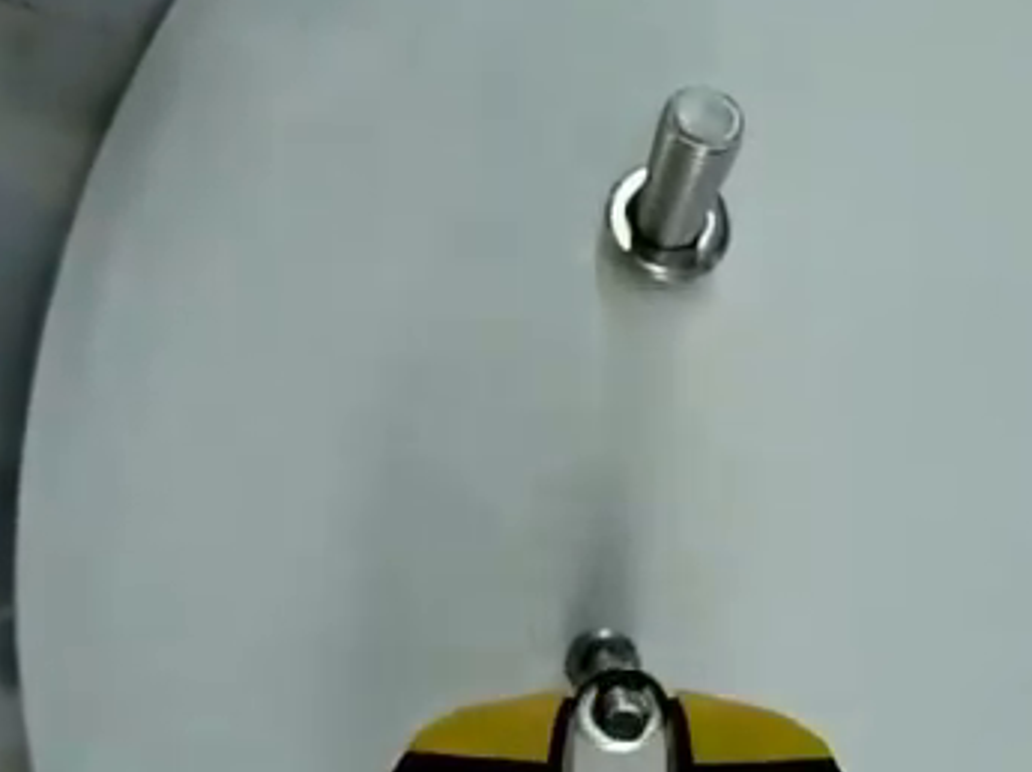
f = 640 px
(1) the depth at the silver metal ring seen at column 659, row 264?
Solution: 6.7 inches or so.
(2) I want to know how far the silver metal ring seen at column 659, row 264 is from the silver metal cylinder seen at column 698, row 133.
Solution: Approximately 2.0 inches.
